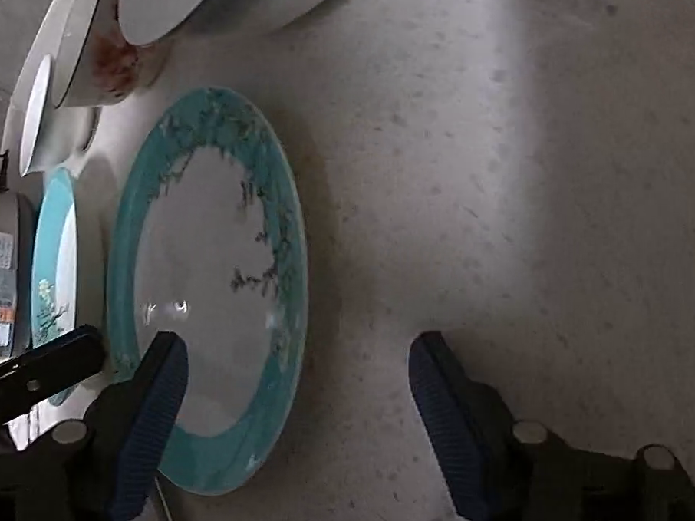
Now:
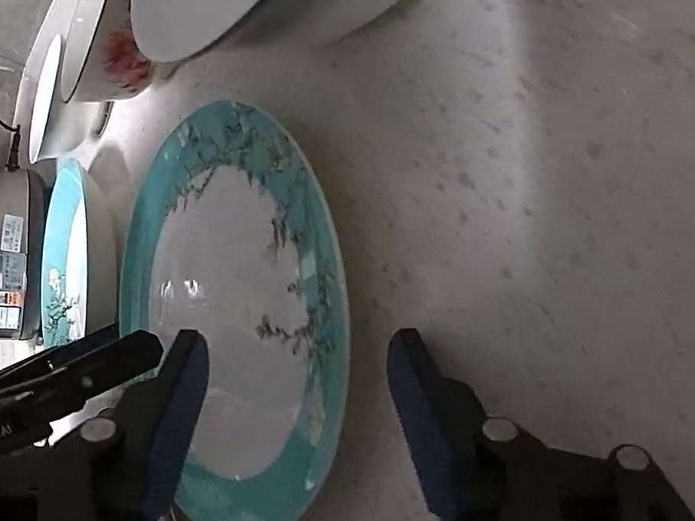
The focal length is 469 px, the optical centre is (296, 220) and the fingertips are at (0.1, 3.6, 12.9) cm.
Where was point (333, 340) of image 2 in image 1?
[294, 270]
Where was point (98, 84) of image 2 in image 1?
[87, 89]
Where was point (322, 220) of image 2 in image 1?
[282, 173]
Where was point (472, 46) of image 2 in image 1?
[400, 16]
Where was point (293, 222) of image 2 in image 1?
[258, 180]
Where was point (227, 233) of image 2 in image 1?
[203, 206]
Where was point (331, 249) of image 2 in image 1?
[290, 198]
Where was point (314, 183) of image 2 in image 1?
[275, 141]
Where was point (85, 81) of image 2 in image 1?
[75, 86]
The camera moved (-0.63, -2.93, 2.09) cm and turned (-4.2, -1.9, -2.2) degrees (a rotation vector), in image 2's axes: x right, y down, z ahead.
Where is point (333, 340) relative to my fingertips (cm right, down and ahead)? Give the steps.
Same point in image 1: (294, 270)
Lens distortion: small
Corrected for the turn = (294, 270) rotated by (4.2, 1.9, 2.2) degrees = (308, 236)
Disparity in y = 236 - 340 = -104 px
Pixels from centre = 236 - 220 = 16 px
Depth = (focal length * move down - pixels from centre * move ahead) / disparity = (469 * (-2.93) - 16 * 2.09) / (-104) = (-1374.17 - 33.44) / (-104) = -1407.61 / (-104) = 13.5 cm
Right of the camera = (x - centre x) * depth / focal length = (333 - 296) * 13.5 / 469 = 1.1 cm
Down from the camera = (y - centre y) * depth / focal length = (340 - 220) * 13.5 / 469 = 3.5 cm
From the fingertips = (right, down, depth) - fingertips = (1.1, 3.5, 13.5) - (0.1, 3.6, 12.9) = (1.0, -0.1, 0.6) cm
Between the fingers? maybe
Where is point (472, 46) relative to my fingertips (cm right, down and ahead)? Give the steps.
Same point in image 1: (400, 16)
Lens distortion: large, but it mostly cancels out here
Corrected for the turn = (400, 16) rotated by (4.2, 1.9, 2.2) degrees = (429, -24)
Disparity in y = -24 - 46 = -70 px
Pixels from centre = -24 - 220 = -244 px
Depth = (focal length * move down - pixels from centre * move ahead) / disparity = (469 * (-2.93) - (-244) * 2.09) / (-70) = (-1374.17 - (-509.96)) / (-70) = -864.21 / (-70) = 12.3 cm
Right of the camera: about 5.1 cm
Down from the camera: about -5.1 cm
From the fingertips = (right, down, depth) - fingertips = (5.1, -5.1, 12.3) - (0.1, 3.6, 12.9) = (5.0, -8.7, -0.6) cm
Between the fingers? no
